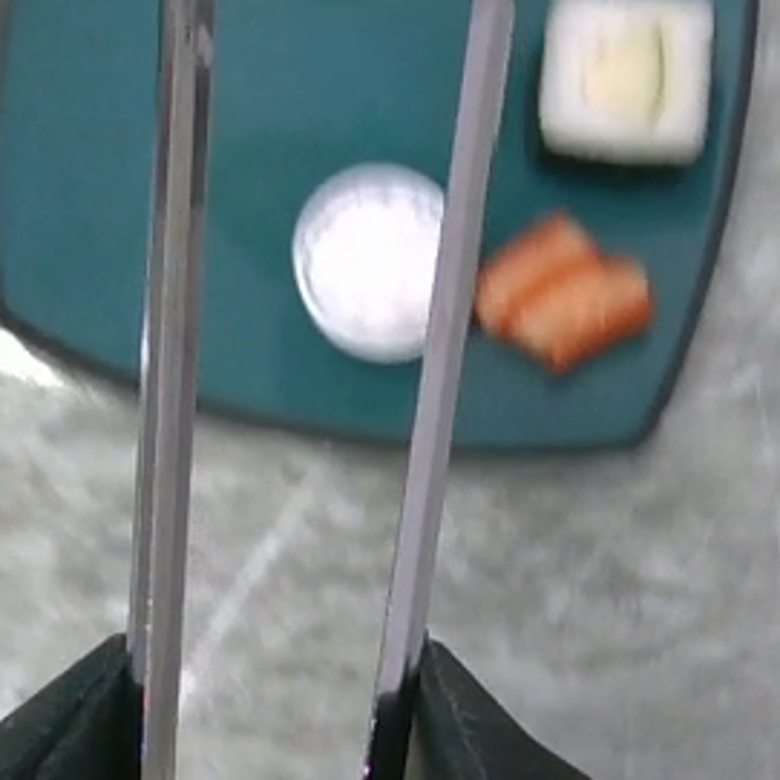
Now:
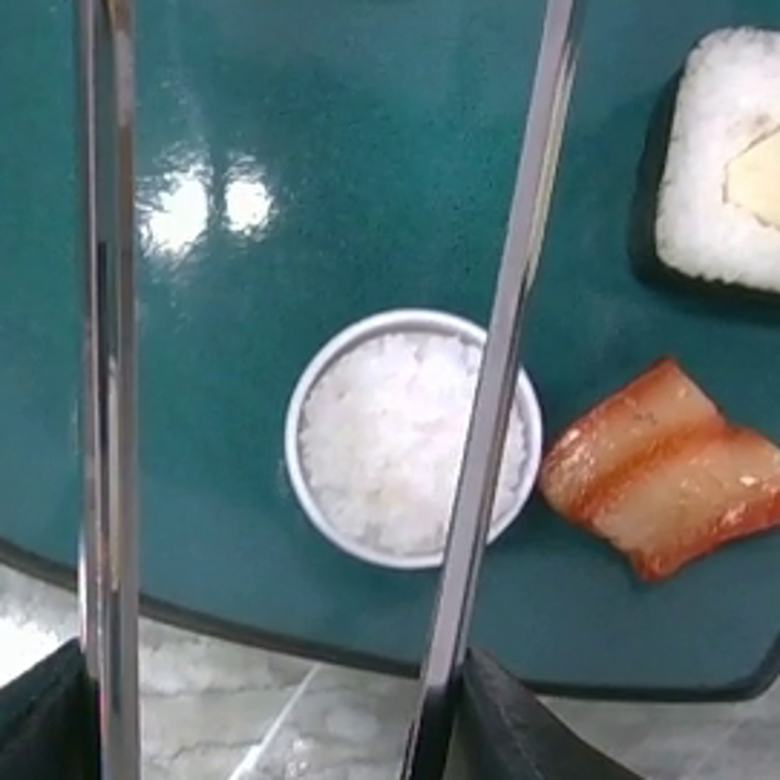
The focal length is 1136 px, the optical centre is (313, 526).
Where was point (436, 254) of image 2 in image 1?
[390, 154]
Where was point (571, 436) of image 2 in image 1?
[494, 268]
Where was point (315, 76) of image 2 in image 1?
[299, 35]
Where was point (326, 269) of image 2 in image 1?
[313, 165]
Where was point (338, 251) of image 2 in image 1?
[321, 153]
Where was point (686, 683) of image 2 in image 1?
[590, 443]
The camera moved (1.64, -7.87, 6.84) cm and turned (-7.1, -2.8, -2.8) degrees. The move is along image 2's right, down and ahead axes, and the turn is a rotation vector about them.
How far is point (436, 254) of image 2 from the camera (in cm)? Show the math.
In image 1: (390, 154)
Lens distortion: small
With the camera's turn undone = (390, 154) rotated by (7.1, 2.8, 2.8) degrees = (474, -6)
Parallax in y = -6 − 254 = -260 px
Pixels from centre = -6 − 526 = -532 px
Depth = (focal length × move down − pixels from centre × move ahead) ÷ parallax = (1136 × (-7.87) − (-532) × 6.84) ÷ (-260) = (-8940.32 − (-3638.88)) ÷ (-260) = -5301.44 ÷ (-260) = 20.4 cm
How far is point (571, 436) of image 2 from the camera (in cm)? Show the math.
In image 1: (494, 268)
Lens distortion: small
With the camera's turn undone = (494, 268) rotated by (7.1, 2.8, 2.8) degrees = (576, 123)
Parallax in y = 123 − 436 = -313 px
Pixels from centre = 123 − 526 = -403 px
Depth = (focal length × move down − pixels from centre × move ahead) ÷ parallax = (1136 × (-7.87) − (-403) × 6.84) ÷ (-313) = (-8940.32 − (-2756.52)) ÷ (-313) = -6183.8 ÷ (-313) = 19.8 cm
